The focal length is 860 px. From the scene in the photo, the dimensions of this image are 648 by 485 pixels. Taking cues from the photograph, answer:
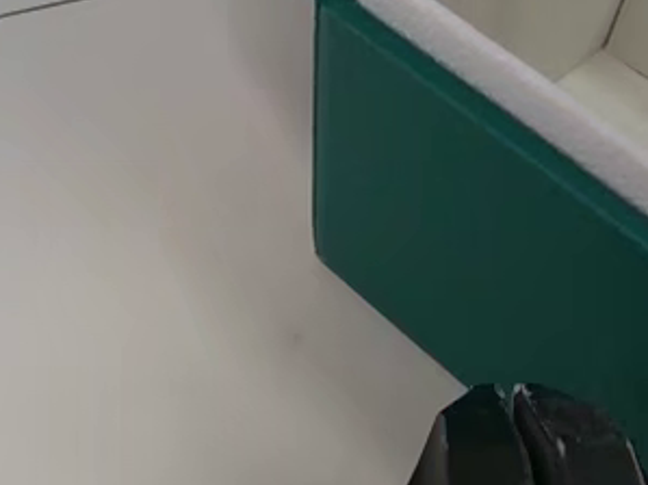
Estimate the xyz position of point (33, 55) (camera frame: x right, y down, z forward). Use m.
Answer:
(-0.061, -0.039, 0.195)

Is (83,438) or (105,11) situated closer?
(83,438)

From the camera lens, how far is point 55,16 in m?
0.203

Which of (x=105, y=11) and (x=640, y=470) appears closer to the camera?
(x=640, y=470)

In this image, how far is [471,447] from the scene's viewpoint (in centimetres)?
7.1

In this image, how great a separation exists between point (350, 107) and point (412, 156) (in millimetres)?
12

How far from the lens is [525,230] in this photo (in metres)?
0.104

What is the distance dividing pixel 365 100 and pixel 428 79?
0.52 inches

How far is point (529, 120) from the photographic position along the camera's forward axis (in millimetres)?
99

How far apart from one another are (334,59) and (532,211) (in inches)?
1.30

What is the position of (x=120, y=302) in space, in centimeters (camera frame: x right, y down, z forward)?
(-3.6, 1.1, 15.7)

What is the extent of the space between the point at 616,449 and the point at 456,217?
47 mm

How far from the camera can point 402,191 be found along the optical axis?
0.390 ft

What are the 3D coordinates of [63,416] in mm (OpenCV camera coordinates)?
(-42, 29, 144)

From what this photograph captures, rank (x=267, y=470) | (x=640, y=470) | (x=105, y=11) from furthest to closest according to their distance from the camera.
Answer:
(x=105, y=11)
(x=267, y=470)
(x=640, y=470)

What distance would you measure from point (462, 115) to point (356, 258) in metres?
0.048

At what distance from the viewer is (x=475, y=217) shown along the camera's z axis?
10.9 centimetres

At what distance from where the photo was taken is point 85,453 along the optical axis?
14.0 centimetres

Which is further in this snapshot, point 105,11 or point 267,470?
point 105,11

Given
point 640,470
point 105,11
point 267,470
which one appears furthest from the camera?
point 105,11

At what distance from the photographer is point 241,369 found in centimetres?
14.8

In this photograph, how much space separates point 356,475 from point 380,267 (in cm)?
3.4

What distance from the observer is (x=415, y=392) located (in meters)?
0.145
